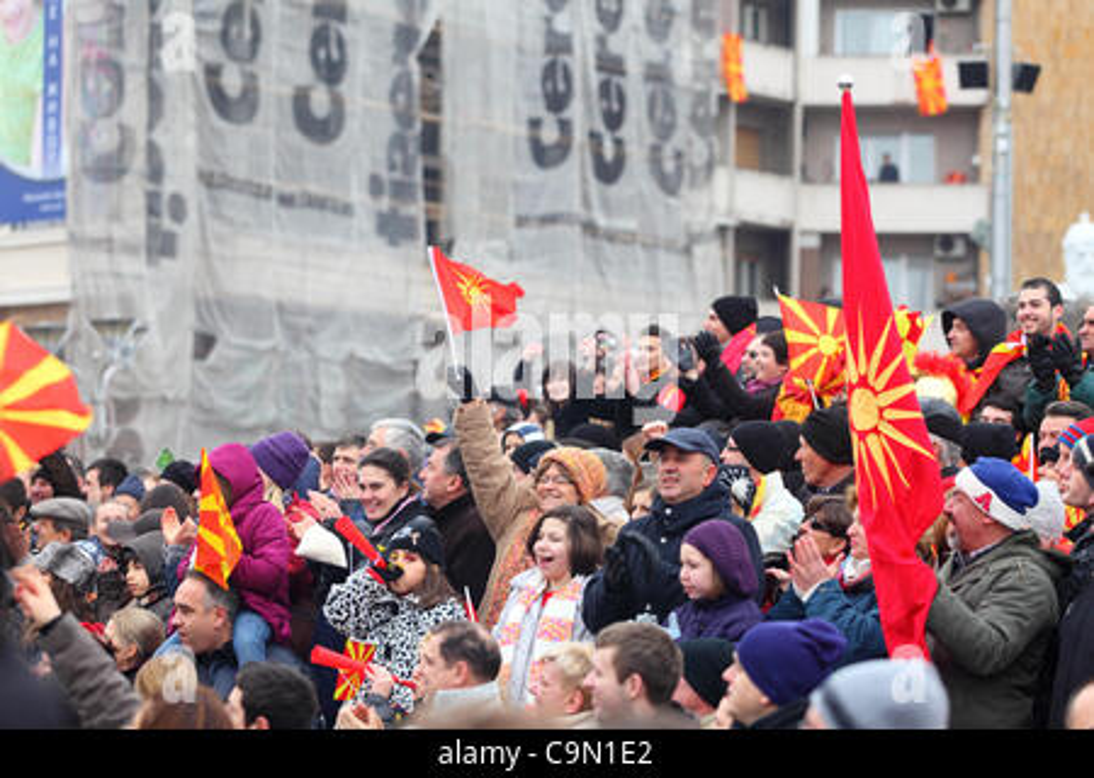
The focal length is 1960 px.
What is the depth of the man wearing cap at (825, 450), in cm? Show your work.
Edges: (822, 407), (828, 495)
Physical span ≈ 32.7 cm
Span in pixels = √((828 − 822)² + (495 − 407)²) = 88 px
Distance = focal length × physical span / span in pixels = 1960 × 32.7 / 88 = 728.3 cm
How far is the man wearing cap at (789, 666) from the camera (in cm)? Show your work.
Edges: (718, 725), (841, 633)
Physical span ≈ 36.1 cm
Span in pixels = √((841 − 718)² + (725 − 633)²) = 154 px
Distance = focal length × physical span / span in pixels = 1960 × 36.1 / 154 = 459.5 cm
